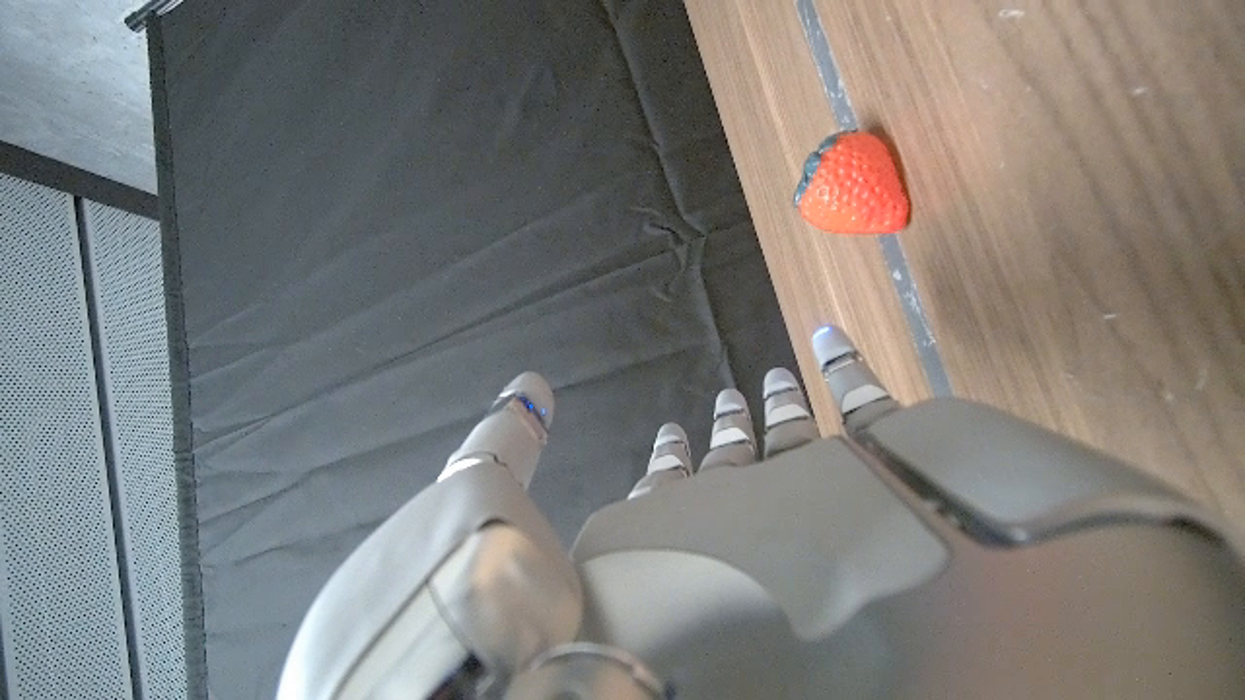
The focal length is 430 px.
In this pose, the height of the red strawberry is 3.8 cm.
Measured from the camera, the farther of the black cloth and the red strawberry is the black cloth.
